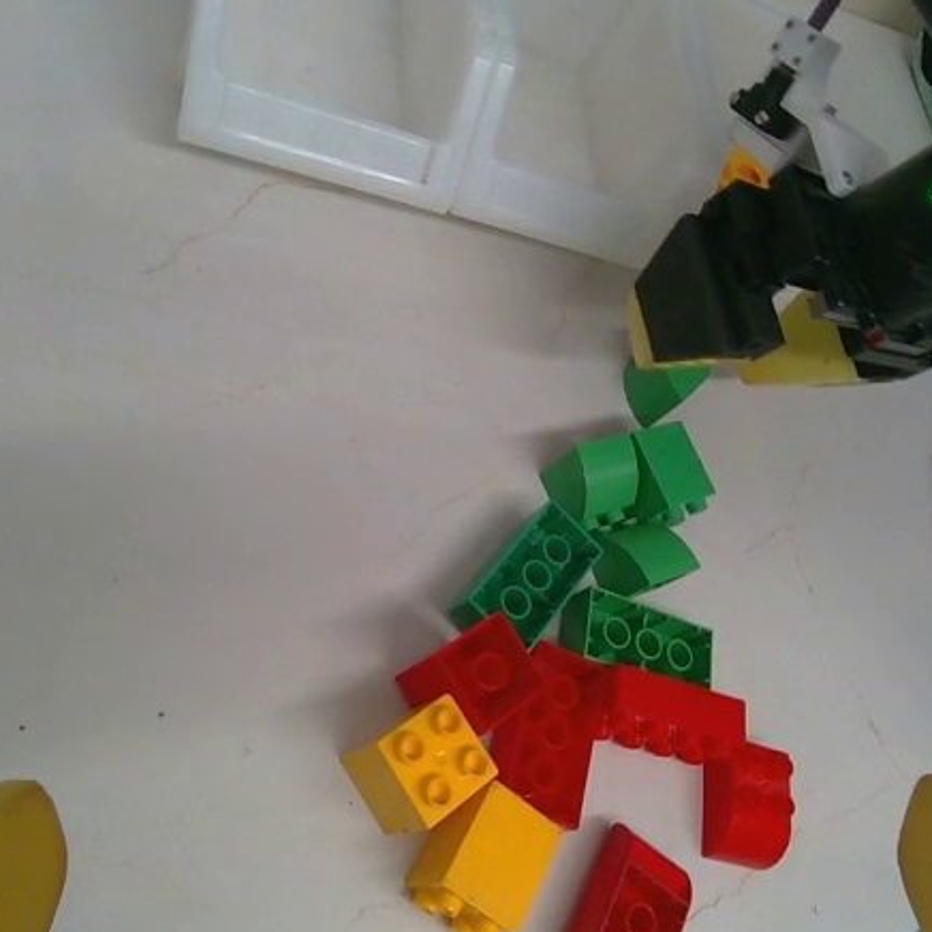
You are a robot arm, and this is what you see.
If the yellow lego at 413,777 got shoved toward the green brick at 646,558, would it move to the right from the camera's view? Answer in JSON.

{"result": "yes"}

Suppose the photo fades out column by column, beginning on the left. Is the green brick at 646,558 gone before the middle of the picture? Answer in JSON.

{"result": "no"}

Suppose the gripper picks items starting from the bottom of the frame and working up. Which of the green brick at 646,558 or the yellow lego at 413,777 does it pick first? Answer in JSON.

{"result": "the yellow lego"}

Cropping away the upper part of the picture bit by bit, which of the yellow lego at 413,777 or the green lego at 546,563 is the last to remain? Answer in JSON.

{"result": "the yellow lego"}

